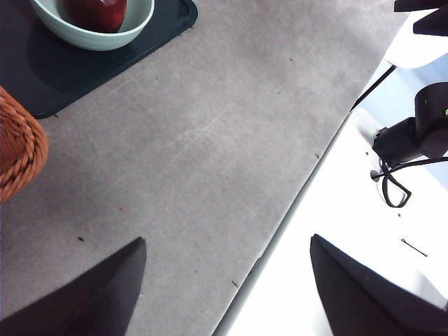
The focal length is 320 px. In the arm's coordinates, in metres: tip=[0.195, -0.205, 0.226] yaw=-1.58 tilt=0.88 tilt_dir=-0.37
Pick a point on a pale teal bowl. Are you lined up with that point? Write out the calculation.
Pale teal bowl: pixel (141, 14)
Going straight down, the gripper lands at: (143, 289)
Offset right in the picture ≈ -0.044 m
Offset up in the picture ≈ 0.274 m
Picture right, in the arm's axes = (cos(yaw), sin(yaw)) = (cos(-1.58), sin(-1.58)) = (-0.009, -1.000)
Picture up, in the arm's axes = (-sin(yaw), cos(yaw)) = (1.000, -0.009)
Move = offset right × picture right + offset up × picture up = -0.044 × (-0.009, -1.000) + 0.274 × (1.000, -0.009) = (0.274, 0.042) m
Target = tip + move = (0.195, -0.205) + (0.274, 0.042) = (0.469, -0.163) m
Length of the move = √(0.274² + 0.042²) = 0.277 m
Lined up (within 0.02 m)? 0.277 ≥ 0.02, so no
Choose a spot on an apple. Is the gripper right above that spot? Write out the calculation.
Apple: pixel (95, 15)
Going straight down, the gripper lands at: (143, 289)
Offset right in the picture ≈ -0.085 m
Offset up in the picture ≈ 0.247 m
Picture right, in the arm's axes = (cos(yaw), sin(yaw)) = (cos(-1.58), sin(-1.58)) = (-0.009, -1.000)
Picture up, in the arm's axes = (-sin(yaw), cos(yaw)) = (1.000, -0.009)
Move = offset right × picture right + offset up × picture up = -0.085 × (-0.009, -1.000) + 0.247 × (1.000, -0.009) = (0.248, 0.083) m
Target = tip + move = (0.195, -0.205) + (0.248, 0.083) = (0.443, -0.122) m
Length of the move = √(0.248² + 0.083²) = 0.262 m
Lined up (within 0.02 m)? 0.262 ≥ 0.02, so no
